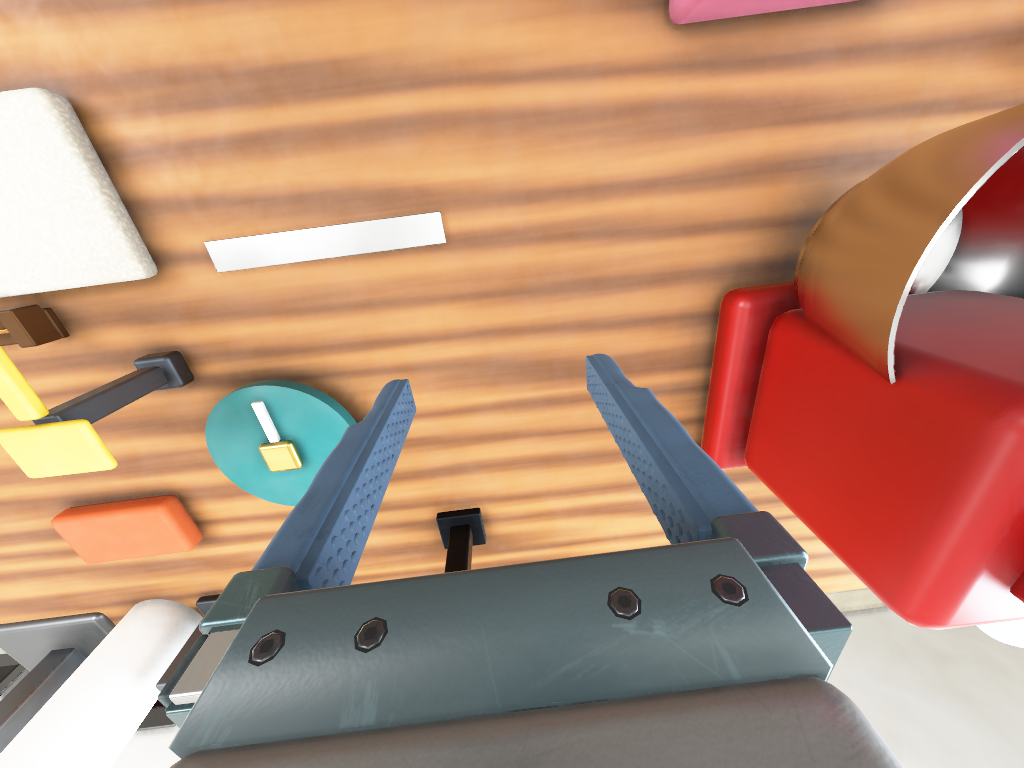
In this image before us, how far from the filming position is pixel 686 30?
287mm

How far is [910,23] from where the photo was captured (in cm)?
29.2

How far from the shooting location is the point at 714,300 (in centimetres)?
38.3

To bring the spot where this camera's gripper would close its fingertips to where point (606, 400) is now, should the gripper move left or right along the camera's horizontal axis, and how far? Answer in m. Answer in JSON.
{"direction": "right", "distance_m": 0.042}

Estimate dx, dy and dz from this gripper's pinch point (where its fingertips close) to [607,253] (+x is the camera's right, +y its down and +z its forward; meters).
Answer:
(0.100, -0.129, 0.189)

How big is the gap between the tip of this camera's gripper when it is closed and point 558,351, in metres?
0.24

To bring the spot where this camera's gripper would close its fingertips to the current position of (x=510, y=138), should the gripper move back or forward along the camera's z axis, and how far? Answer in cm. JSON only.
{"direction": "forward", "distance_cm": 14.3}

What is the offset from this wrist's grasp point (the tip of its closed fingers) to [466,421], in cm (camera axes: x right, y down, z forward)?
(-4.9, 4.5, 26.4)

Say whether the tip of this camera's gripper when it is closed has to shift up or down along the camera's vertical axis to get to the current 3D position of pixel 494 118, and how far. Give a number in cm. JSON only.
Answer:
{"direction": "up", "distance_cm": 22.4}

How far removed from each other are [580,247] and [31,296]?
531 millimetres

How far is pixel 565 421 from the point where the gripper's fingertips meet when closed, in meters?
0.28

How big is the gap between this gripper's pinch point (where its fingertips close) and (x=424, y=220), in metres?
0.24

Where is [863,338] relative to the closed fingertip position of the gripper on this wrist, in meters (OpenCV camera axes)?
(0.247, -0.031, 0.079)

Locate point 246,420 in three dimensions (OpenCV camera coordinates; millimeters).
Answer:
(-273, 38, 371)

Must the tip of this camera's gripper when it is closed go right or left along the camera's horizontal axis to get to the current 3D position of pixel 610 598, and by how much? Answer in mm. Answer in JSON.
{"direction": "right", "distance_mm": 20}

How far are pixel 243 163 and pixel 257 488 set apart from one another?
0.33 m

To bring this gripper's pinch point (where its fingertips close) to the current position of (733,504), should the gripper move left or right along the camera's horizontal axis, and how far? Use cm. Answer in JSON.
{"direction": "right", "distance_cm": 5.4}

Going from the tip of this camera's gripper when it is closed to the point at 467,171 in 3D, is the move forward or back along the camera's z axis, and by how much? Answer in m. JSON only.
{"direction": "forward", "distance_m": 0.152}

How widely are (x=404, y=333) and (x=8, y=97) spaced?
32.2 centimetres

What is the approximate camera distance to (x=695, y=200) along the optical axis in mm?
340
